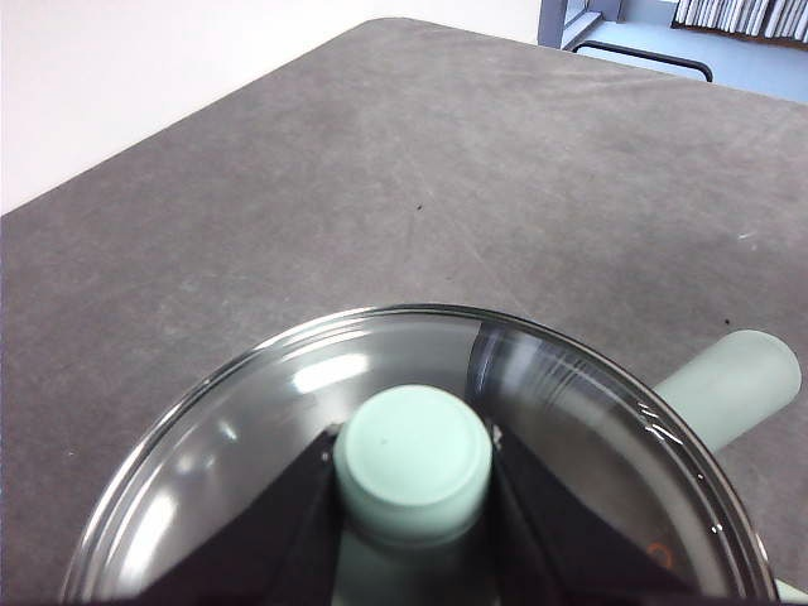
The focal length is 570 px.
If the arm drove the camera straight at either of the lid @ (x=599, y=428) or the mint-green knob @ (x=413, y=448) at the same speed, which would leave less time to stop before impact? the mint-green knob
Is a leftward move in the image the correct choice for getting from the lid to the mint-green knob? yes
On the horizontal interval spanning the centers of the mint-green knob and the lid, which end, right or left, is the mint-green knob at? left
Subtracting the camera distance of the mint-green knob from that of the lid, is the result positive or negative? positive
